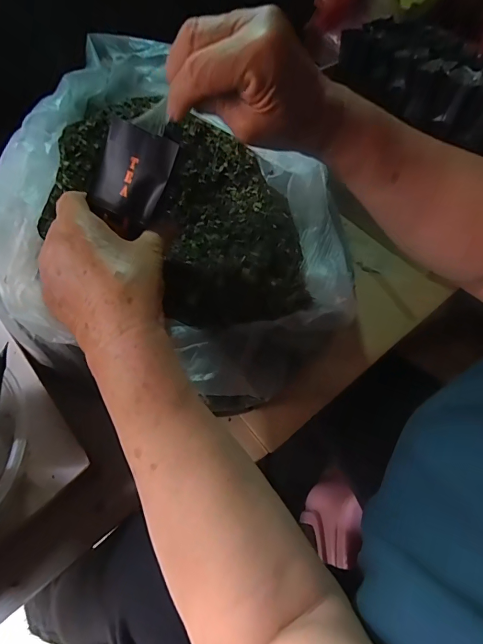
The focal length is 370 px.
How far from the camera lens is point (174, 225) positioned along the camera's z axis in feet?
1.424

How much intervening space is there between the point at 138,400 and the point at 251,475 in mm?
84

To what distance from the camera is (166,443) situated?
209 mm

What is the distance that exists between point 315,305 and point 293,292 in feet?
0.081

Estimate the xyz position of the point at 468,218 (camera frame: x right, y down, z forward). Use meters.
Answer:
(0.170, -0.078, 0.278)

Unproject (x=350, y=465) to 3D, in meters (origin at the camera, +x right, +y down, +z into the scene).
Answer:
(0.155, 0.205, 0.530)

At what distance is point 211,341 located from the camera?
0.300 metres

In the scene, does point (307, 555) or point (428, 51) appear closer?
point (307, 555)

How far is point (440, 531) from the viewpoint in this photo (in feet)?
0.637

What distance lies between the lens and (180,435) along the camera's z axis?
21.2 cm

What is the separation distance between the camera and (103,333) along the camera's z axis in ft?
0.717

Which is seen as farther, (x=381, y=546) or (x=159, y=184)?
(x=159, y=184)

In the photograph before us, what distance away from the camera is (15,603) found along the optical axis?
0.903 feet

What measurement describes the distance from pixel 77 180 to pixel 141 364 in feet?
0.772

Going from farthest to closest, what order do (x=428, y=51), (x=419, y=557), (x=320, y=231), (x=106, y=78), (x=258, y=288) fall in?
(x=428, y=51), (x=106, y=78), (x=320, y=231), (x=258, y=288), (x=419, y=557)

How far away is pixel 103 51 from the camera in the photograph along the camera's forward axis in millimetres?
401

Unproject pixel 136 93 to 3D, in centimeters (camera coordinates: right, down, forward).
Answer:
(-11.4, -24.8, 40.4)

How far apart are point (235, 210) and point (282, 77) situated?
195mm

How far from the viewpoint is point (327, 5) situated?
2.045ft

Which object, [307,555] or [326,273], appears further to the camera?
[326,273]

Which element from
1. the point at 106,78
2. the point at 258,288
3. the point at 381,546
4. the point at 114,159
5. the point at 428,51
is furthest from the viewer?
the point at 428,51

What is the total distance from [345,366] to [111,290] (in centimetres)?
25.1

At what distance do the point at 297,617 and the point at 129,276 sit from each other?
0.208 metres
